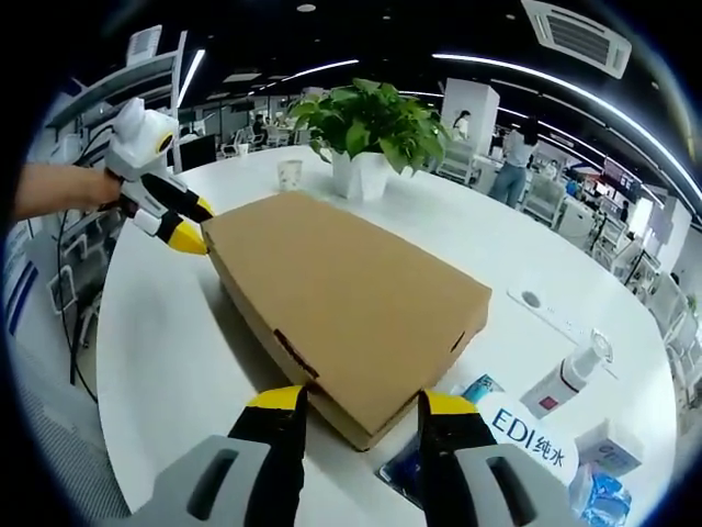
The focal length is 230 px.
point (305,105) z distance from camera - 15.9 in
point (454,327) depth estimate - 5.2 in
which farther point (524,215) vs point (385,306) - point (524,215)
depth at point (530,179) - 85.2 in
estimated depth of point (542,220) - 83.1 in
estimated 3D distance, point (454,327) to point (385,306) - 1.8 in
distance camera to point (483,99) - 132.8 in
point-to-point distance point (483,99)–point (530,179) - 118.3 in
